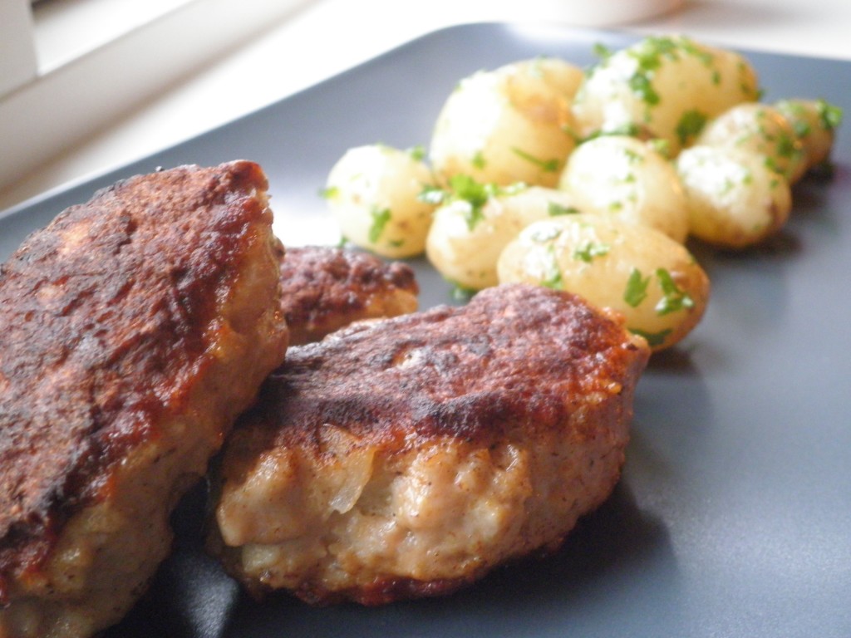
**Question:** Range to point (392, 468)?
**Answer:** 10.1 in

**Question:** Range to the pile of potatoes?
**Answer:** 14.2 in

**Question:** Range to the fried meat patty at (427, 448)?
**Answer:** 10.0 in

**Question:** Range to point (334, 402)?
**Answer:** 10.3 in

